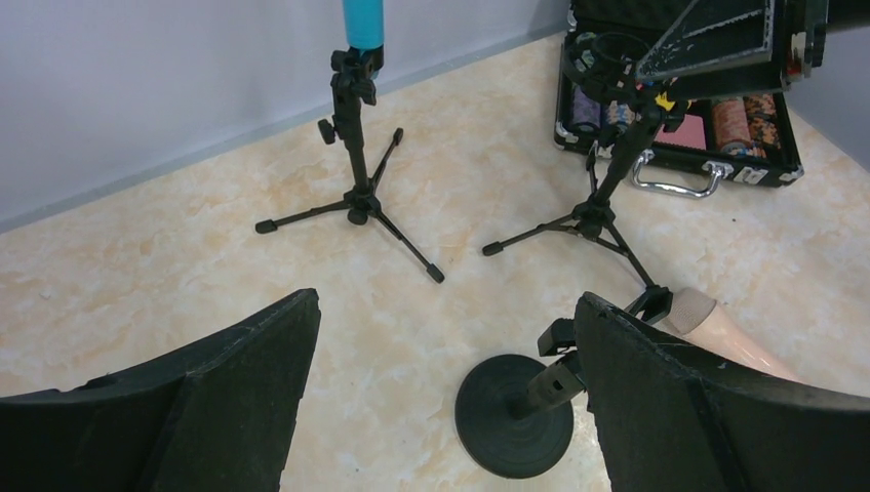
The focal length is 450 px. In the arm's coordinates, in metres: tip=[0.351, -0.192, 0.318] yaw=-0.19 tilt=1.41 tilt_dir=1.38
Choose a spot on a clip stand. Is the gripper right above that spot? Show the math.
Clip stand: pixel (354, 66)
Where the gripper would land: (432, 436)
Gap right in the image ≈ -0.071 m
Gap up in the image ≈ 0.256 m
Image right, in the arm's axes = (cos(yaw), sin(yaw)) = (cos(-0.19), sin(-0.19)) = (0.982, -0.189)
Image up, in the arm's axes = (-sin(yaw), cos(yaw)) = (0.189, 0.982)
Move = gap right × image right + gap up × image up = -0.071 × (0.982, -0.189) + 0.256 × (0.189, 0.982) = (-0.021, 0.265) m
Target = tip + move = (0.351, -0.192) + (-0.021, 0.265) = (0.330, 0.073) m
Distance to move = √((-0.021)² + 0.265²) = 0.266 m
Lined up (within 0.02 m)? 0.266 ≥ 0.02, so no
